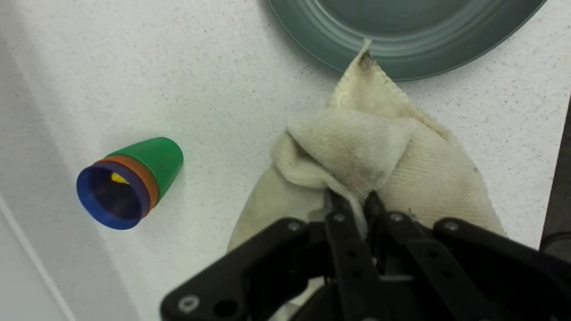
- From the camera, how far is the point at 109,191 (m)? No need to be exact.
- Approximately 0.37 metres
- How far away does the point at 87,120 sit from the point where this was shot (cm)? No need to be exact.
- Approximately 45 centimetres
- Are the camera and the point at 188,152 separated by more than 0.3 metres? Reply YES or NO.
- YES
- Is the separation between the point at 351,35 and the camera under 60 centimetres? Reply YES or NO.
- YES
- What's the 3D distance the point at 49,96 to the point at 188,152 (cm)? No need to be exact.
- Approximately 20 centimetres
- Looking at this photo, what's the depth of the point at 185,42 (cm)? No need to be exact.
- Approximately 37 centimetres
